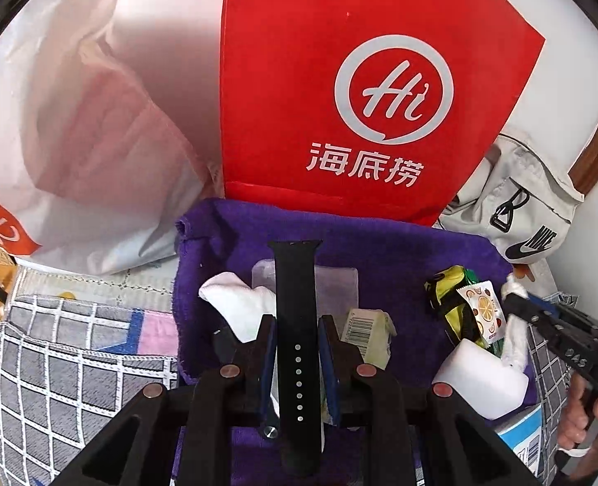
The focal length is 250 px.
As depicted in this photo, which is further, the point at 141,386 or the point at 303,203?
the point at 303,203

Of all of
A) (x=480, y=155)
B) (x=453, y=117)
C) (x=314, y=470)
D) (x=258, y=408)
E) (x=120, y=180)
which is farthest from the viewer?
(x=480, y=155)

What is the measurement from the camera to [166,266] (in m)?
0.201

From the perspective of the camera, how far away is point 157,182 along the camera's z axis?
0.154 meters

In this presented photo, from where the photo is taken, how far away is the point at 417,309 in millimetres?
218

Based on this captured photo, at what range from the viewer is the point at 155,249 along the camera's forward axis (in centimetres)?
17.8

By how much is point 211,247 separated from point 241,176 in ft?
0.202

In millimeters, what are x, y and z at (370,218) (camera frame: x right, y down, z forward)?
(66, -23, 230)

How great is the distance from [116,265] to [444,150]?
0.278m

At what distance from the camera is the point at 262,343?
0.093 m

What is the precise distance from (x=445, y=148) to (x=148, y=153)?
0.720ft

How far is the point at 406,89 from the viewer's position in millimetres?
132

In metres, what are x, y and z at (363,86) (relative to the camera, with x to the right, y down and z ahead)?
(0.040, -0.098, 0.133)

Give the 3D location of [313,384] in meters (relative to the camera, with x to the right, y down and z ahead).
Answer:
(0.007, 0.066, 0.105)

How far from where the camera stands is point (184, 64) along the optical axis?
18.6cm

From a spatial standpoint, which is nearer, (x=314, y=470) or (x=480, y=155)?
(x=314, y=470)

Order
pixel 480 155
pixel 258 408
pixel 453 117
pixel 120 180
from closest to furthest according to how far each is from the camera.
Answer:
1. pixel 258 408
2. pixel 120 180
3. pixel 453 117
4. pixel 480 155

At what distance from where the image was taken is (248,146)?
17.3 cm

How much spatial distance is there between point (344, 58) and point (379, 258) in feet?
0.586

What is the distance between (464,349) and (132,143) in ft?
0.895

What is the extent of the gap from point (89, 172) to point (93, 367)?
0.496 feet

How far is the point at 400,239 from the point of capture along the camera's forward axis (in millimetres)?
235

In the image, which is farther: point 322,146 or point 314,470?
point 322,146
